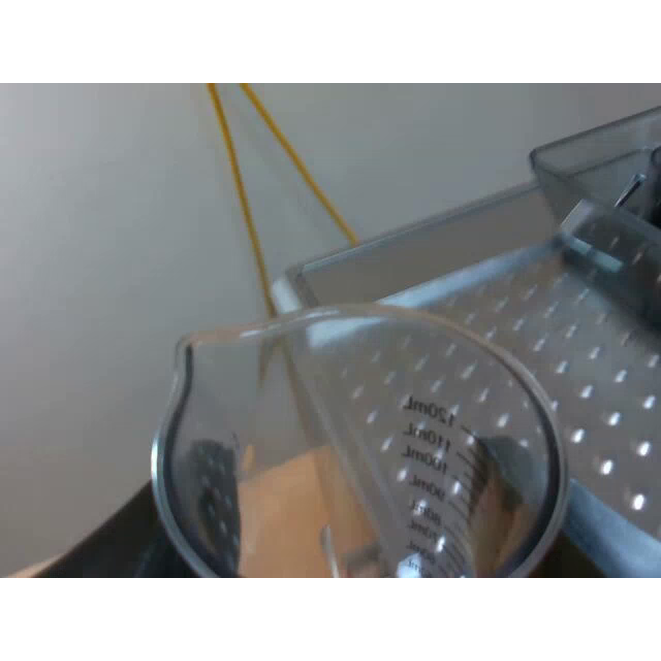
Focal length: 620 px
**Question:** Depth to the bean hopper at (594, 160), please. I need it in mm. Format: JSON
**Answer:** {"result_mm": 329}

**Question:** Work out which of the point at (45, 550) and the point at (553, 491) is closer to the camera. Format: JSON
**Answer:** {"result": "point at (553, 491)"}

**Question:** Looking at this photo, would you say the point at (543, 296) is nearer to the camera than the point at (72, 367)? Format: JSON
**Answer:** {"result": true}

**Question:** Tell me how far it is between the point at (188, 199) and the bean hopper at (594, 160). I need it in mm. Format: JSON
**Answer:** {"result_mm": 703}

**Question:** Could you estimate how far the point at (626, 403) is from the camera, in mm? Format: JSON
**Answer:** {"result_mm": 260}

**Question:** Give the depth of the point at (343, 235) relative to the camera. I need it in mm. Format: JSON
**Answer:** {"result_mm": 1033}

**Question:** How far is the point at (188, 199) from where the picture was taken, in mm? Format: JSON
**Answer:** {"result_mm": 925}

